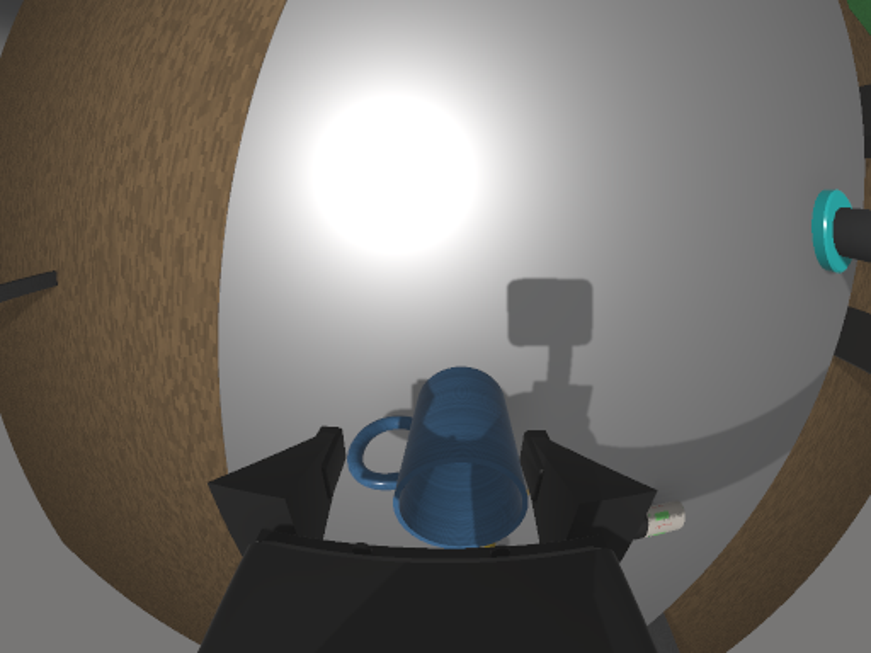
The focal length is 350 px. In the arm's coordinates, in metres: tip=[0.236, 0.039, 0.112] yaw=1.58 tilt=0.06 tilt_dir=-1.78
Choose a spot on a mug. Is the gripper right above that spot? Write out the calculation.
Mug: pixel (453, 488)
Where the gripper would land: (445, 345)
Gap right in the picture ≈ 0.009 m
Gap up in the picture ≈ -0.081 m
Picture right, in the arm's axes = (cos(yaw), sin(yaw)) = (cos(1.58), sin(1.58)) = (-0.009, 1.000)
Picture up, in the arm's axes = (-sin(yaw), cos(yaw)) = (-1.000, -0.009)
Move = gap right × picture right + gap up × picture up = 0.009 × (-0.009, 1.000) + (-0.081) × (-1.000, -0.009) = (0.081, 0.010) m
New position = tip + move = (0.236, 0.039) + (0.081, 0.010) = (0.317, 0.049) m
Length of the move = √(0.081² + 0.010²) = 0.082 m
Lined up (within 0.02 m)? 0.082 ≥ 0.02, so no
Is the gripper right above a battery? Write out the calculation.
Battery: pixel (662, 519)
Where the gripper would land: (445, 345)
Gap right in the picture ≈ 0.223 m
Gap up in the picture ≈ -0.171 m
Picture right, in the arm's axes = (cos(yaw), sin(yaw)) = (cos(1.58), sin(1.58)) = (-0.009, 1.000)
Picture up, in the arm's axes = (-sin(yaw), cos(yaw)) = (-1.000, -0.009)
Move = gap right × picture right + gap up × picture up = 0.223 × (-0.009, 1.000) + (-0.171) × (-1.000, -0.009) = (0.169, 0.225) m
New position = tip + move = (0.236, 0.039) + (0.169, 0.225) = (0.405, 0.264) m
Length of the move = √(0.169² + 0.225²) = 0.281 m
Lined up (within 0.02 m)? 0.281 ≥ 0.02, so no
